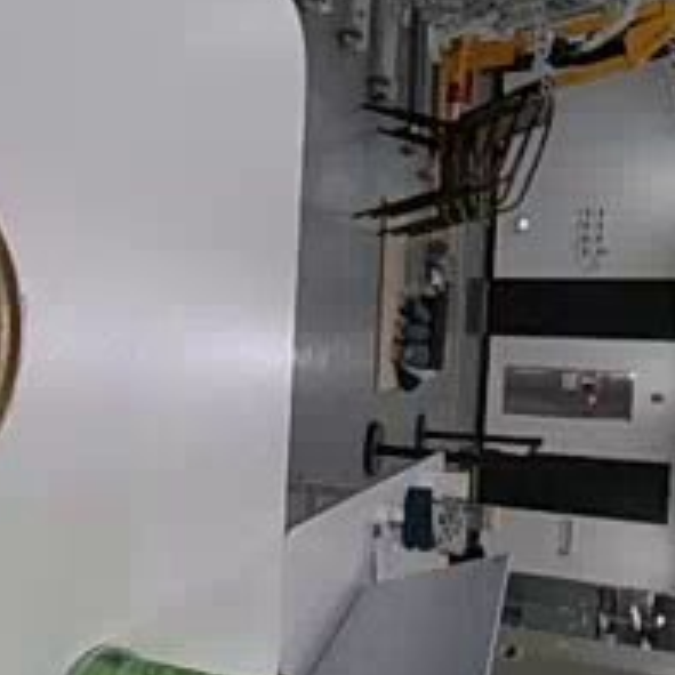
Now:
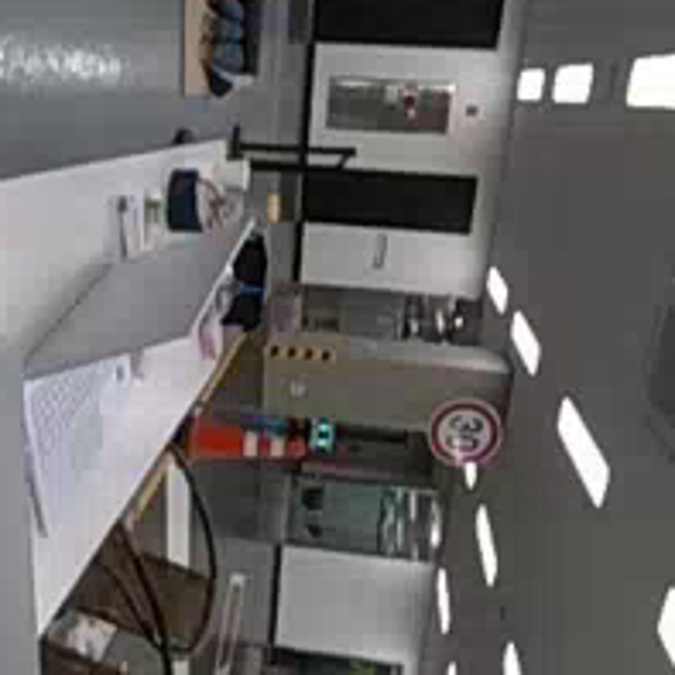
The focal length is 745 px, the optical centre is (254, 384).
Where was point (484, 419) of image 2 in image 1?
out of view
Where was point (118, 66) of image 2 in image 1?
[322, 370]
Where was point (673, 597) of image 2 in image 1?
out of view
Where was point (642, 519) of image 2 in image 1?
out of view
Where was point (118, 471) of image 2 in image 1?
out of view
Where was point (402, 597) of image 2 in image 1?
out of view
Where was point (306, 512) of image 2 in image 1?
out of view
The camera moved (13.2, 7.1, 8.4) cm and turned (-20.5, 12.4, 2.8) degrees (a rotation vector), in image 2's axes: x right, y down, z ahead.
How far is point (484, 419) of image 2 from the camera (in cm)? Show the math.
Same point in image 1: out of view, so can't triangulate
Depth ≈ 468.1 cm
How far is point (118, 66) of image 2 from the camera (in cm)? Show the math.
Same point in image 1: (322, 370)
Lens distortion: small
Corrected for the turn = (322, 370) rotated by (20.5, -12.4, -2.8) degrees = (150, 88)
Disparity in x = 150 − 118 = 32 px
Pixels from centre = 150 − 254 = -104 px
Depth = (focal length × move right − pixels from centre × move ahead) / disparity = (745 × 13.2 − (-104) × 8.4) / 32 = (9834 − (-873.6)) / 32 = 10707.6 / 32 = 334.6 cm
